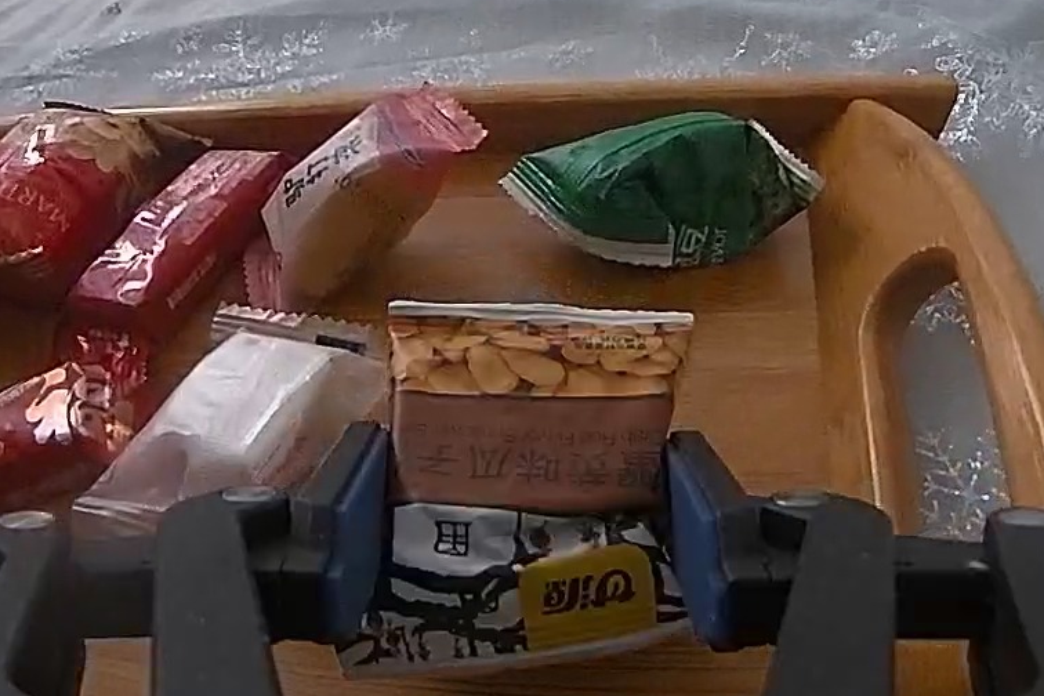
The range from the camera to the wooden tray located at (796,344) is 0.208 m.
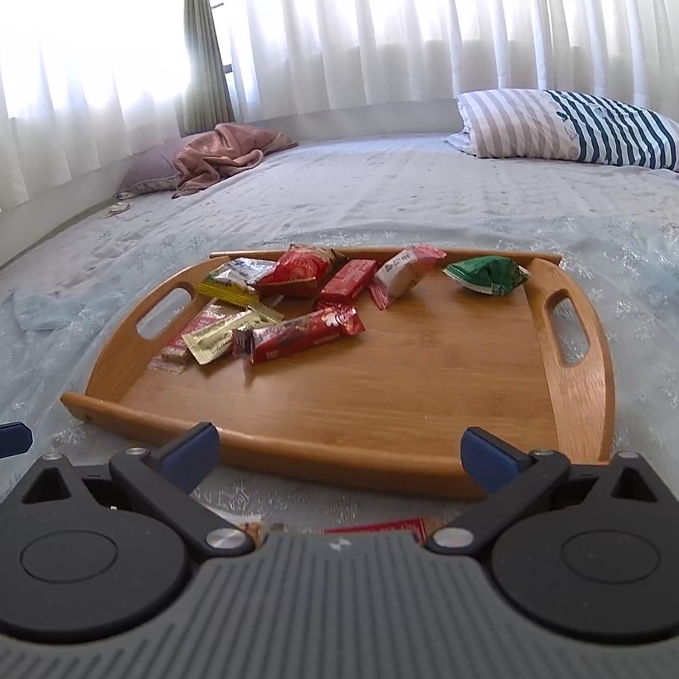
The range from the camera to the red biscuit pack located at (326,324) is 0.281 m.
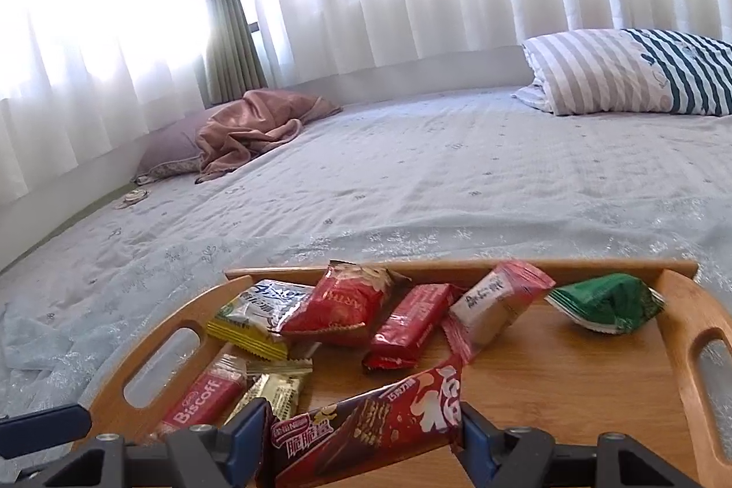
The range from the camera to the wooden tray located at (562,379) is 0.207 m.
